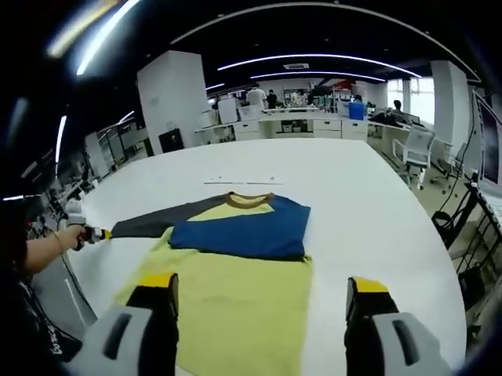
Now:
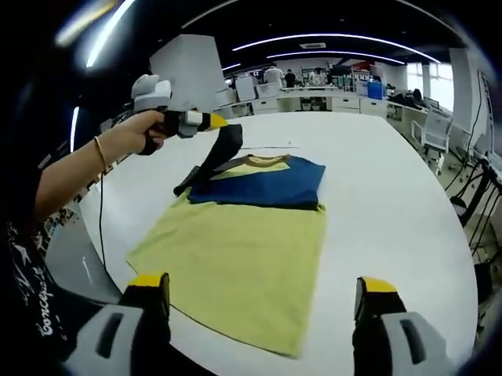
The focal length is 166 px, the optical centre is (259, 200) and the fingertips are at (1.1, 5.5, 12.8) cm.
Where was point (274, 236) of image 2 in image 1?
[260, 291]
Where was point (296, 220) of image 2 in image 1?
[282, 274]
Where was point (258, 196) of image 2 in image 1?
[241, 245]
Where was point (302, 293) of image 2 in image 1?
[292, 348]
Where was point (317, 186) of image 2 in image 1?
[303, 234]
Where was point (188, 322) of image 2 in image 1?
[181, 371]
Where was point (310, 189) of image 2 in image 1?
[295, 239]
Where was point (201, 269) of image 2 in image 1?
[188, 325]
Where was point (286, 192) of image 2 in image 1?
[271, 241]
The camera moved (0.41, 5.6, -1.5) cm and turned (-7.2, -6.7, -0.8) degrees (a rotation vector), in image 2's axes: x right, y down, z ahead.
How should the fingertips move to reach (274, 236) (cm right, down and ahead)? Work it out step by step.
Same point in image 1: (260, 291)
Lens distortion: too large to triangulate
Estimated depth ~ 25.9 cm
Right of the camera = (x - centre x) * depth / focal length = (274 - 259) * 25.9 / 166 = 2.3 cm
Down from the camera = (y - centre y) * depth / focal length = (236 - 200) * 25.9 / 166 = 5.6 cm
From the fingertips = (right, down, depth) - fingertips = (2.3, 5.6, 25.9) - (1.1, 5.5, 12.8) = (1.2, 0.1, 13.1) cm
Between the fingers? no
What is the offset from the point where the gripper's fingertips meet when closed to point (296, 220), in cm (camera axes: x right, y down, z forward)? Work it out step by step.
Same point in image 1: (282, 274)
Lens distortion: too large to triangulate
Estimated depth ~ 27.3 cm
Right of the camera ~ 6.3 cm
Down from the camera ~ 3.4 cm
From the fingertips = (right, down, depth) - fingertips = (6.3, 3.4, 27.3) - (1.1, 5.5, 12.8) = (5.2, -2.1, 14.5) cm
Between the fingers? no
